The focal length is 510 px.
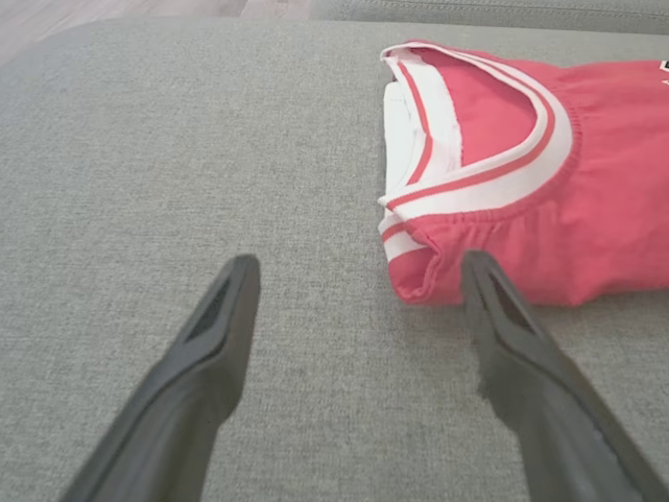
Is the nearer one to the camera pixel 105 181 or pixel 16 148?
pixel 105 181

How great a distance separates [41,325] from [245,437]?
90mm

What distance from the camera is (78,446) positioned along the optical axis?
0.162 m

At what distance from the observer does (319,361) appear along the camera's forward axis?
178mm

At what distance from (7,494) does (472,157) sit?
0.197 meters

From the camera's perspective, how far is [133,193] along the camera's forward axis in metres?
0.238

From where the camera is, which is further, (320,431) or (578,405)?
(320,431)

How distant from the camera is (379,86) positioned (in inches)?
11.92

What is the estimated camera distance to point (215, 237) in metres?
0.217

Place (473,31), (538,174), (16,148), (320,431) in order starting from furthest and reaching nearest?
(473,31) > (16,148) > (538,174) > (320,431)

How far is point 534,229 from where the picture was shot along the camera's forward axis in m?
0.175

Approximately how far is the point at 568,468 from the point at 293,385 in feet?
0.386

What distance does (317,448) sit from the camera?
16.0 centimetres

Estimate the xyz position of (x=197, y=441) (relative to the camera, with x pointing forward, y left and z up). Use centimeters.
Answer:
(7.5, 2.0, -2.7)

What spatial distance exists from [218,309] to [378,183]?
0.156 meters

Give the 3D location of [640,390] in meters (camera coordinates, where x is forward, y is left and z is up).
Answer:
(0.168, -0.102, -0.047)

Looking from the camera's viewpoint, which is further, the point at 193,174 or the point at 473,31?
the point at 473,31

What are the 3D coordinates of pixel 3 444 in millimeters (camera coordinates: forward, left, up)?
(164, 103, -60)

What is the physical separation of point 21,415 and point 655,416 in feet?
0.674

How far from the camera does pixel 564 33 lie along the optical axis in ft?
1.264

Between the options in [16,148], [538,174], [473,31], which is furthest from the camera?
[473,31]

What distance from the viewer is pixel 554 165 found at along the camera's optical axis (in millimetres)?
191

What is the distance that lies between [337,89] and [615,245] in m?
0.184
